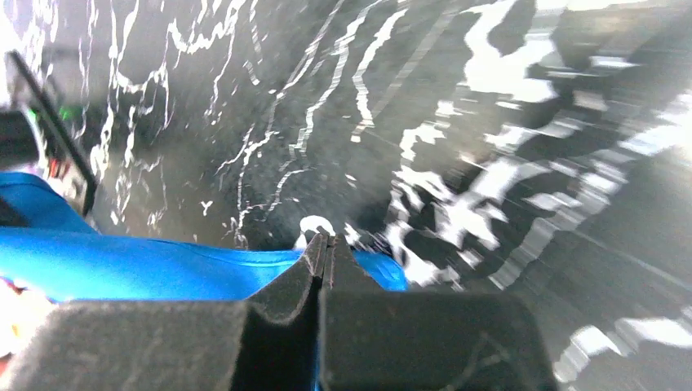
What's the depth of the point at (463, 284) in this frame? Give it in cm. Approx. 14.1 cm
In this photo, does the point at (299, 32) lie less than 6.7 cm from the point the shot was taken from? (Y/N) N
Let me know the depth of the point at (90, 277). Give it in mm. Approx. 172 mm
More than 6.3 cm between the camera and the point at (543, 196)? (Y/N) Y
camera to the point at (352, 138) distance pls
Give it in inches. Approx. 6.1 in
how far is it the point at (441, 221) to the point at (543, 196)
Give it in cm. Approx. 3.8 cm
